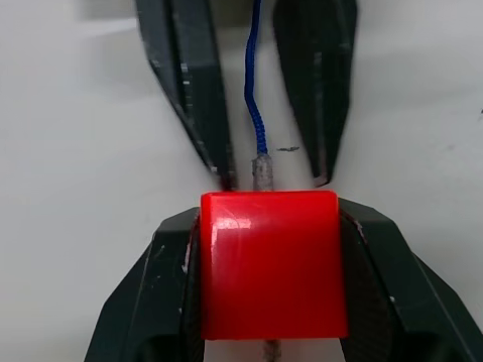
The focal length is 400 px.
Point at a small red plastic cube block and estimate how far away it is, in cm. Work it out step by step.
Position in the image: (273, 265)
Opposite edges: (273, 192), (275, 339)
Apparent size = sqrt((275 - 273)**2 + (339 - 192)**2) = 147 px
Real size ~ 2.9 cm
Distance = focal length * real size / apparent size = 400 * 2.9 / 147 = 7.9 cm
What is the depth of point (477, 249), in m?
0.10
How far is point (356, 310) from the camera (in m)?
0.07
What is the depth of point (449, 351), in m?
0.06
